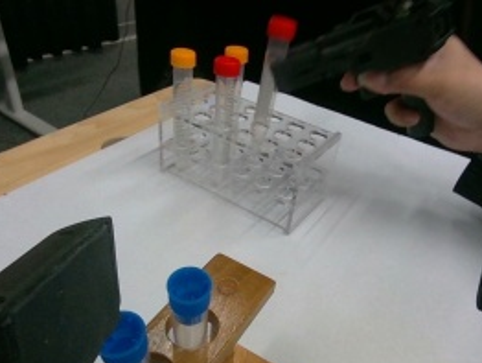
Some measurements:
Toward which side of the frame must the blue cap located at (188, 282) be moved to get to the red cap located at (282, 28)? Say left or right.
=> right
In this gripper camera view, is the blue cap located at (188, 282) narrow enough to fit between fingers that open to 3 cm? (Y/N)
=> Y
Is the blue cap located at (188, 282) a place that the red cap located at (282, 28) reaches by moving closer to the camera or farther from the camera?
=> closer
In the image, does the blue cap located at (188, 282) appear up or down from the red cap located at (282, 28)?
=> down
